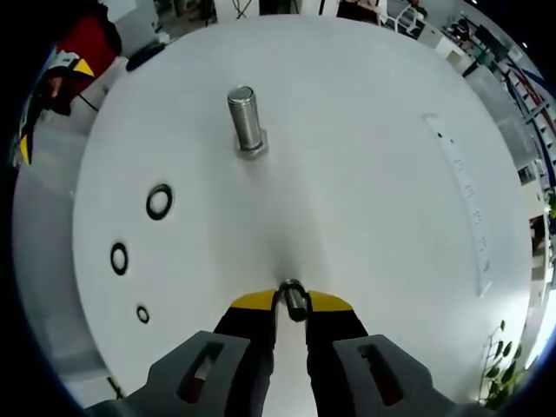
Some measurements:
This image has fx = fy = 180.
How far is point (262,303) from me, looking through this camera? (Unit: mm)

82 millimetres

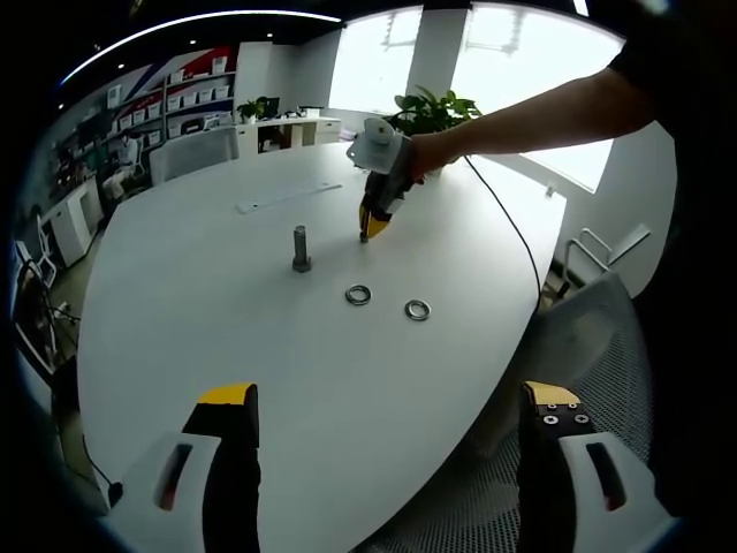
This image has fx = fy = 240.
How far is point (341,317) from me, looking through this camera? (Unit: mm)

294 millimetres

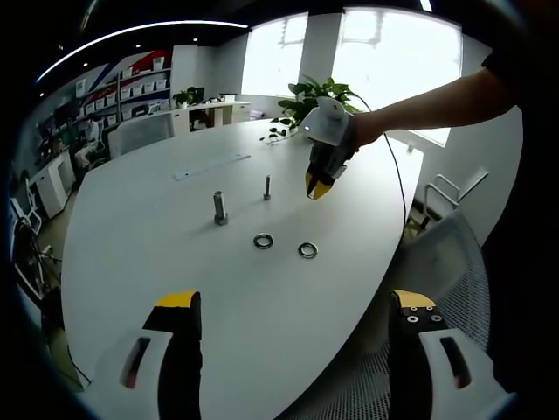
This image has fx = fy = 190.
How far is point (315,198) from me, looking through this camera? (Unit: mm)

362 millimetres

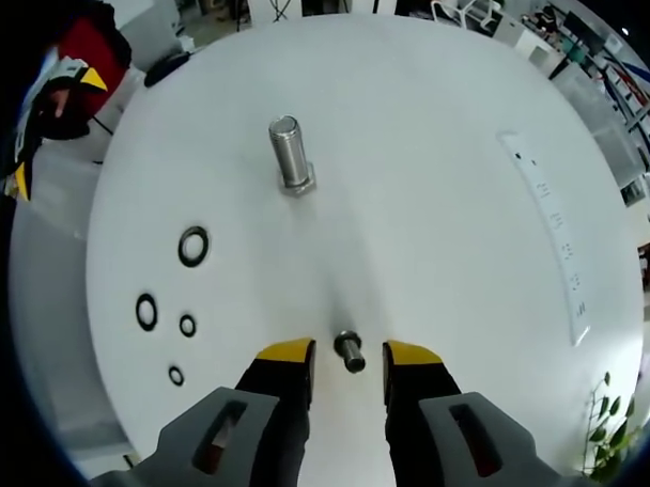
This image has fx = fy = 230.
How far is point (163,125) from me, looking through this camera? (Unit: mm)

218 millimetres

